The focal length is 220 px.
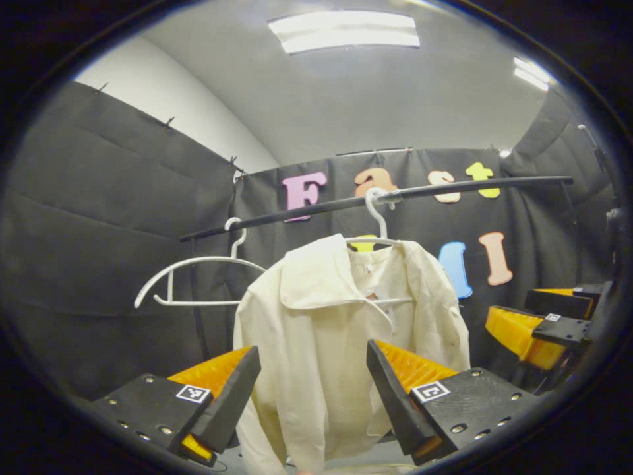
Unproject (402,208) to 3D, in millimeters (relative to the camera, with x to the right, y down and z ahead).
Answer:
(452, -171, 1033)

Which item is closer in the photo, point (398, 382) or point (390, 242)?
point (398, 382)

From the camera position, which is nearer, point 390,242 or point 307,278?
point 307,278

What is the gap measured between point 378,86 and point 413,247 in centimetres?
253.0

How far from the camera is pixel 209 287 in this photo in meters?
0.922

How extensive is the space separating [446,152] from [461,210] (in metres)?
0.455

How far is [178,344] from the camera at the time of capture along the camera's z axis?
67.0 centimetres

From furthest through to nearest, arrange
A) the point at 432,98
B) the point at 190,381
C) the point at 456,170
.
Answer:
the point at 432,98 → the point at 456,170 → the point at 190,381

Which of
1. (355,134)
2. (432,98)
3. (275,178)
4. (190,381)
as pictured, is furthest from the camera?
(355,134)

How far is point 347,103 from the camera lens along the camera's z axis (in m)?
2.093

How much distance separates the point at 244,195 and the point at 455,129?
9.063 ft

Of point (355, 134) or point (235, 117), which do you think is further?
point (355, 134)

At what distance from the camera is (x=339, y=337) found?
23.2cm

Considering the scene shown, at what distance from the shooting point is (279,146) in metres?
2.884

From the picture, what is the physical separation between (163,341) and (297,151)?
3122 millimetres

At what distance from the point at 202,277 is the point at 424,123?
2996 mm

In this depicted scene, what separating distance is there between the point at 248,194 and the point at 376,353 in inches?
55.41

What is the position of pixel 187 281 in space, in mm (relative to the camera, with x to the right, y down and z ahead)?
(-610, 235, 846)

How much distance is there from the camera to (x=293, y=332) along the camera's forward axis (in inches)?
8.22

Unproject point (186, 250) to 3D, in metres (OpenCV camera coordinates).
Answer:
(-0.633, 0.070, 0.892)

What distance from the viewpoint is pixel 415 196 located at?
0.328 m

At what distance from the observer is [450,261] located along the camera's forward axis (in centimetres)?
83.1

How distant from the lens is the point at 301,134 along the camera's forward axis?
265.4 cm
